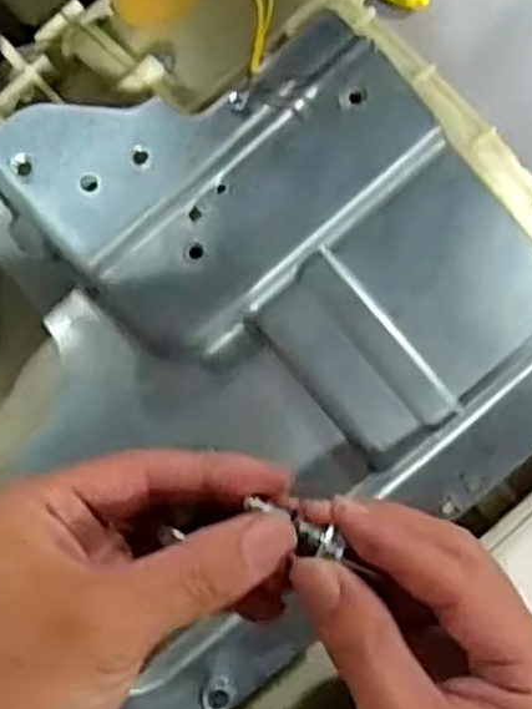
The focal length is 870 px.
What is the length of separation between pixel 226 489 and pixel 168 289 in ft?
0.489

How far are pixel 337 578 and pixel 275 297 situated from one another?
16.7cm

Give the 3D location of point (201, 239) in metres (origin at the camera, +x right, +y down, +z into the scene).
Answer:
(-0.028, -0.048, 0.370)

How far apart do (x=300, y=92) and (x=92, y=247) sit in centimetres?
11.1

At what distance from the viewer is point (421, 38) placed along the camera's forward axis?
1048 mm

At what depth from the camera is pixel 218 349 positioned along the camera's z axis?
387mm

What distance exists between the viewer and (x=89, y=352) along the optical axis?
39.8 cm

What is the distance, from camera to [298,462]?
15.30 inches

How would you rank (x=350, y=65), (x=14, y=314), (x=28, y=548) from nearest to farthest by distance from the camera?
(x=28, y=548)
(x=350, y=65)
(x=14, y=314)

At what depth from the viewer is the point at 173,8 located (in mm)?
433

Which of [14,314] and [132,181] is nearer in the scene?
[132,181]

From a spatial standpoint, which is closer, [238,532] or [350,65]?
[238,532]

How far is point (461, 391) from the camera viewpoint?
0.385 metres

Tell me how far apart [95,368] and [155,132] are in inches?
4.24

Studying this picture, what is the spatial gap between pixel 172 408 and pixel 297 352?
0.062 metres

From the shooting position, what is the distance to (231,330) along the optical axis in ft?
1.258

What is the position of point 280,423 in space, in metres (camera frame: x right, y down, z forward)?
(0.007, 0.031, 0.389)

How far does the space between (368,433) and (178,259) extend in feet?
0.368

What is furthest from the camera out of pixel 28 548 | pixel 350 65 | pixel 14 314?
pixel 14 314

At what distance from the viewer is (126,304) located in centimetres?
37.7

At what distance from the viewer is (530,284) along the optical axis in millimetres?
382

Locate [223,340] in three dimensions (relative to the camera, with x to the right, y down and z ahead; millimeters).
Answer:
(-19, -6, 385)
